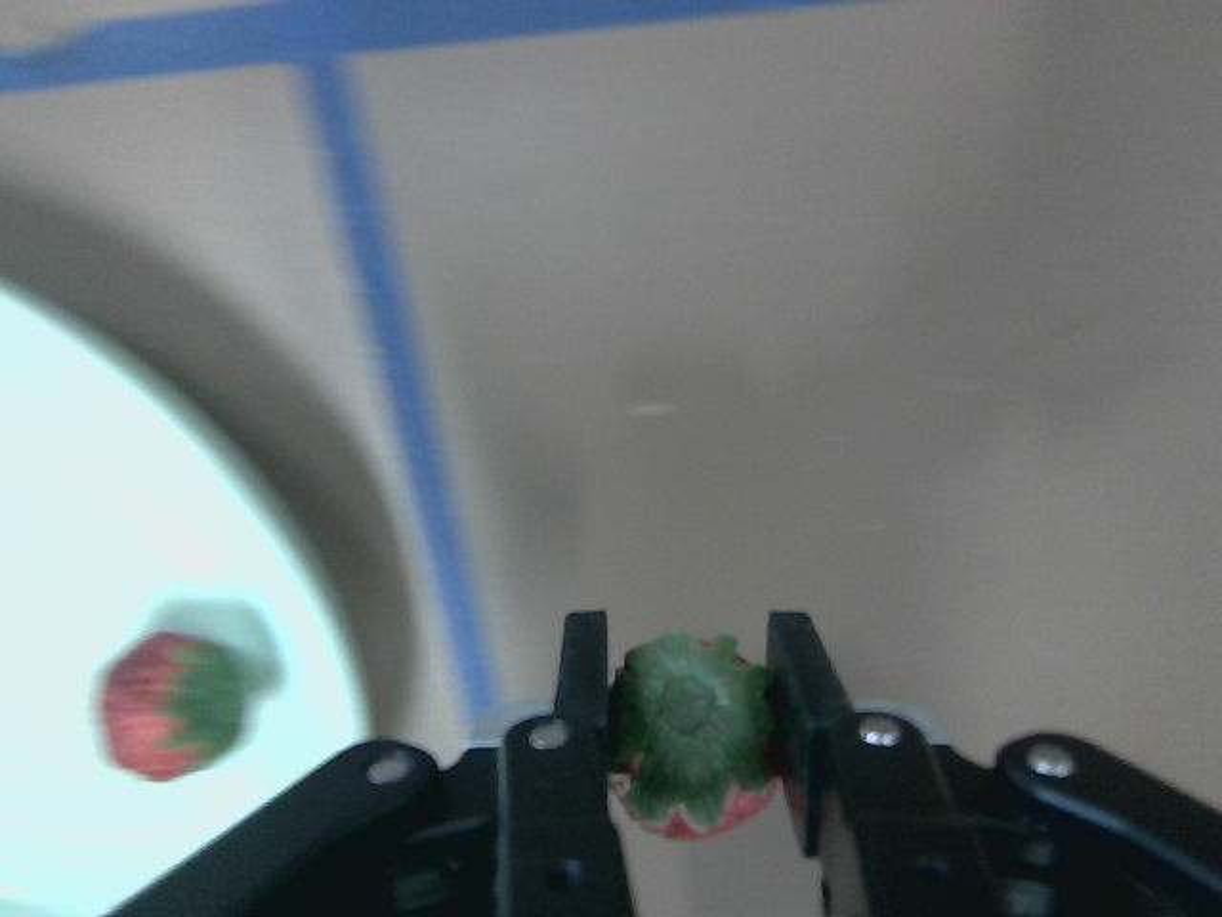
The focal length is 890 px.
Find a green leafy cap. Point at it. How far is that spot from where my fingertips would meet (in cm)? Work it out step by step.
Where the fingertips would meet: at (690, 672), depth ~ 15.9 cm
Green leafy cap: at (692, 736), depth ~ 13.0 cm
Ahead = object depth - fingertip depth = 13.0 - 15.9 = -2.9 cm
Right of the fingertips ~ -0.2 cm
Down from the fingertips ~ 0.2 cm
Total distance = sqrt(ahead**2 + right**2 + down**2) = sqrt((-2.9)**2 + (-0.2)**2 + 0.2**2) = 2.9 cm
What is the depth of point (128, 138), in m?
0.164
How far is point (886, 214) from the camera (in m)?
0.158
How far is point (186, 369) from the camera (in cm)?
18.2
